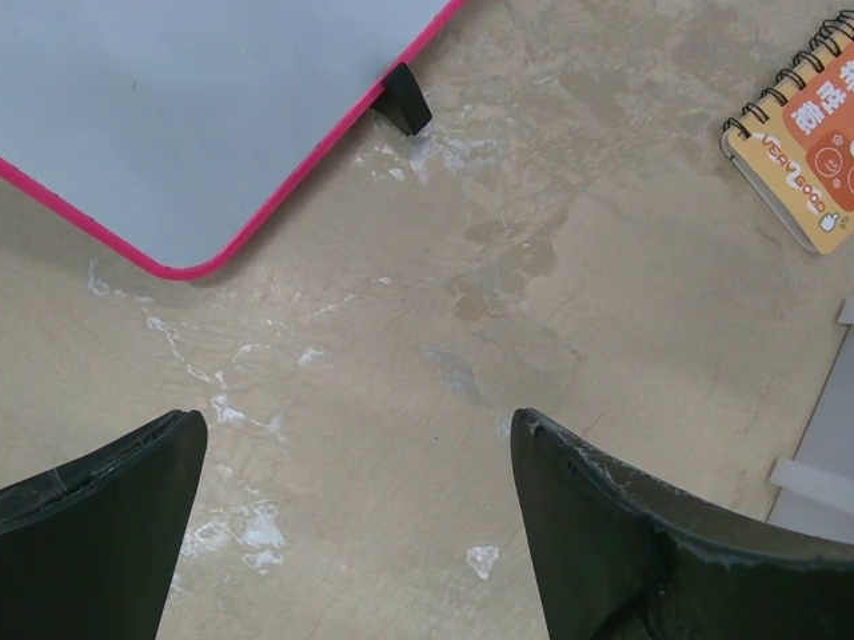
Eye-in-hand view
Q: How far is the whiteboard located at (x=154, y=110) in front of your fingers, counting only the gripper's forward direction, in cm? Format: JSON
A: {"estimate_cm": 11.6}
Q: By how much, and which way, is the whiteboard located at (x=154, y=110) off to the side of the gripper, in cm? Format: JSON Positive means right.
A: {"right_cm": -7.6}
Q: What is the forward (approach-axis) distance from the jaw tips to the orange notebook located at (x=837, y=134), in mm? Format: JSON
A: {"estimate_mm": 178}
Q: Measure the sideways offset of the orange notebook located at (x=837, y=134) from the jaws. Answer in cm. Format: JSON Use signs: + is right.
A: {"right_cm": 23.2}
